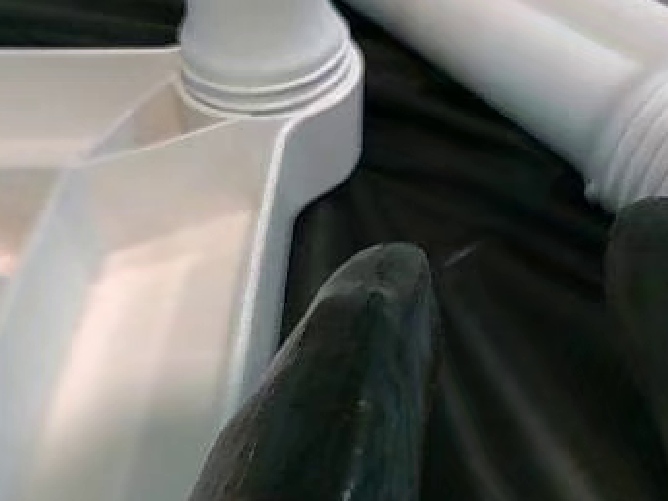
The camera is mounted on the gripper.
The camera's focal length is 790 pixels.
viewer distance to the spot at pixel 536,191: 21.0 centimeters.
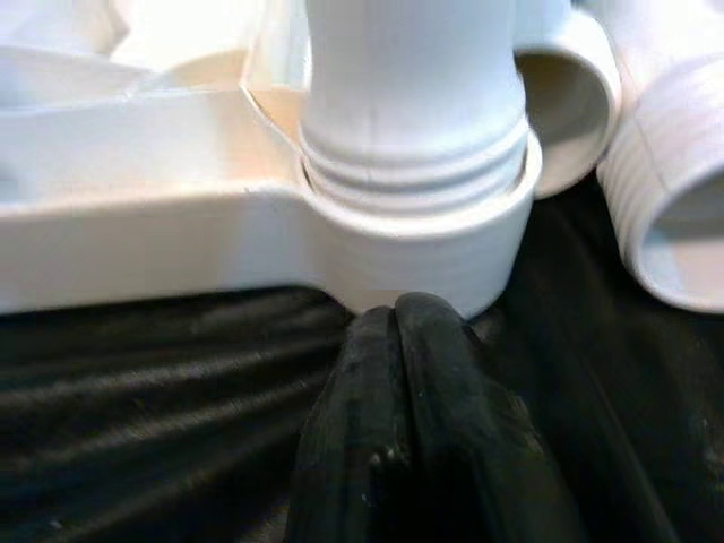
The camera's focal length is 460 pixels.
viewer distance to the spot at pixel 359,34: 8.2 centimeters.
